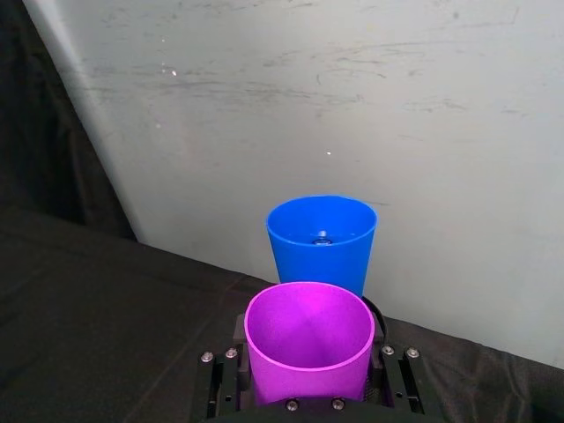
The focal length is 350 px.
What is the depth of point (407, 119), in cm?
53.3
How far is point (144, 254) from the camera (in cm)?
48.6
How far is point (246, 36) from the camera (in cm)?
58.1
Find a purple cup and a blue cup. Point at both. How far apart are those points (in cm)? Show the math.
Purple cup: at (308, 330), depth ≈ 15.6 cm
Blue cup: at (323, 246), depth ≈ 17.9 cm
Gap in the image plane ≈ 3.7 cm
Depth gap = 17.9 - 15.6 = 2.3 cm
Total distance = √(gap in the image plane² + depth gap²) = √(3.7² + 2.3²) = 4.4 cm
